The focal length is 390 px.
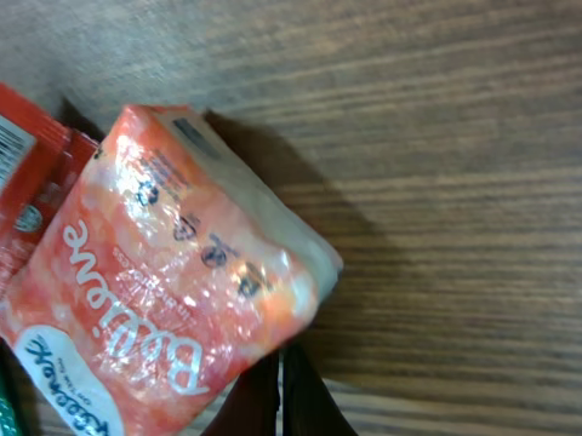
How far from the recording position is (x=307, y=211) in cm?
9.3

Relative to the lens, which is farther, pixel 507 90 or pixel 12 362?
pixel 12 362

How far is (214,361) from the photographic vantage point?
77 mm

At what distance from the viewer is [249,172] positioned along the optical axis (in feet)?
0.299

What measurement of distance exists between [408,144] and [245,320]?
0.162 feet

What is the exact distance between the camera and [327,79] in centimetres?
8.6

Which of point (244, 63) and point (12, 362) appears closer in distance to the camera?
point (244, 63)

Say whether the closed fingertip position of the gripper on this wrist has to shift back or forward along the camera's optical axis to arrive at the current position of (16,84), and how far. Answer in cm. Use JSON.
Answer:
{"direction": "forward", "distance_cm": 1.7}

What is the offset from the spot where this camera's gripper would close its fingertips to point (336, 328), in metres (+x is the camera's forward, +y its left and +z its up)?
(0.002, -0.014, 0.008)

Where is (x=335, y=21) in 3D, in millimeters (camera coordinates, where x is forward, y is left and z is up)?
(84, -9, 42)

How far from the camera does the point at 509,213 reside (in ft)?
0.265

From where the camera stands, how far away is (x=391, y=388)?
95mm

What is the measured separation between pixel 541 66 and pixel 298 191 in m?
0.054

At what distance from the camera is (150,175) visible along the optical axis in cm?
7.7

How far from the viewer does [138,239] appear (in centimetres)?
7.9

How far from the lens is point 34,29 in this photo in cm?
10.7

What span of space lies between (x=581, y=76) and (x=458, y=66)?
2.1 cm

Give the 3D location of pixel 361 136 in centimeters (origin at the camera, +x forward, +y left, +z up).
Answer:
(8.6, -1.5, 1.8)

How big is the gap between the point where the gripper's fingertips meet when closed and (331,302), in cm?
1.9

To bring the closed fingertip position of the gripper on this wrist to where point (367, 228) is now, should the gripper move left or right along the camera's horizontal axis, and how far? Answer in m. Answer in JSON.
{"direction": "right", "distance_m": 0.020}

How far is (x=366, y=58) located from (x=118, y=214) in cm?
6.1

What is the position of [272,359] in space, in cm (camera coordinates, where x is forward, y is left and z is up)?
(8.1, 0.4, -2.9)

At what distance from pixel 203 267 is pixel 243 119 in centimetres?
3.8
